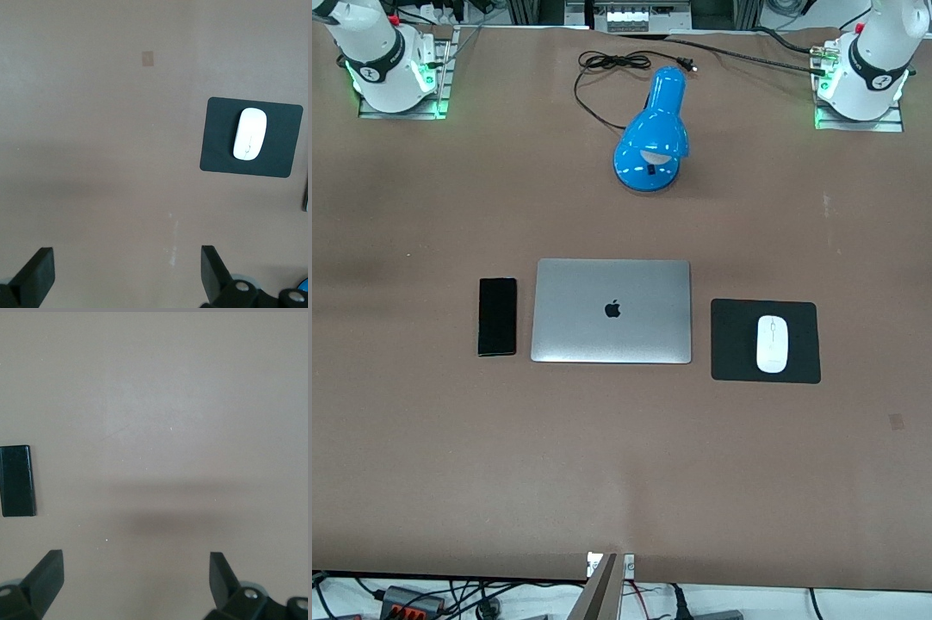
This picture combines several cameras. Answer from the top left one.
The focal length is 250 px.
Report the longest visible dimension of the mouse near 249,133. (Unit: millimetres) 111 millimetres
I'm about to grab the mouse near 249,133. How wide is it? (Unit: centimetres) 6.0 centimetres
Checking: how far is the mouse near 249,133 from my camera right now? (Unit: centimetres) 52.0 centimetres
